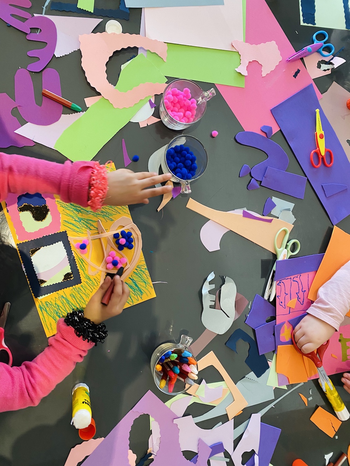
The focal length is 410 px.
(1) Give an estimate of the distance between the glass jar with crayons seen at x=174, y=366 and the pink construction paper seen at x=102, y=54.
(a) 33 centimeters (b) 16 centimeters (c) 130 centimeters (d) 65 centimeters
Solution: d
(2) Work out how far the pink construction paper seen at x=102, y=54 is from the camera's viewpoint.
(a) 50 centimeters (b) 84 centimeters
Solution: b
(3) Depth of the glass jar with crayons seen at x=174, y=366 from the viewer?
(a) 39 centimeters (b) 80 centimeters
Solution: b
